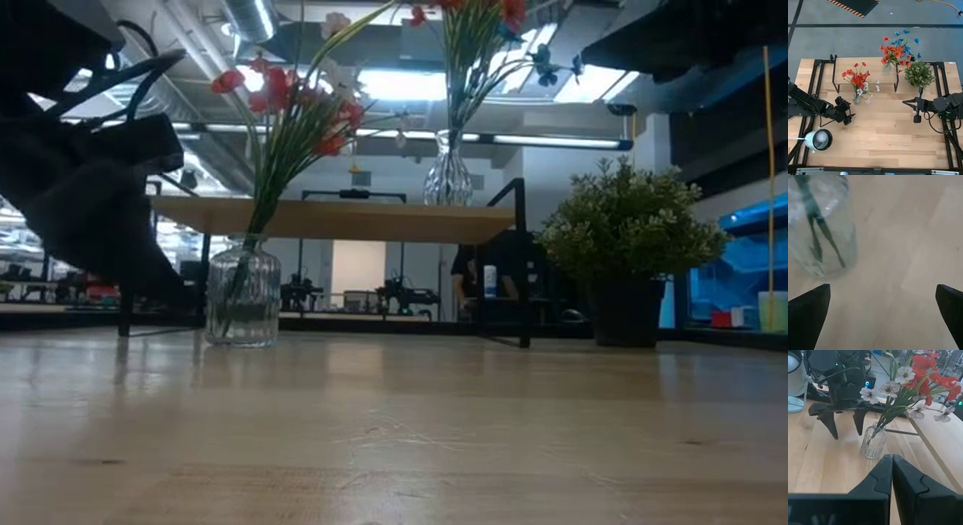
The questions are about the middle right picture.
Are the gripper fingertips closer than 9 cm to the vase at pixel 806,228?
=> yep
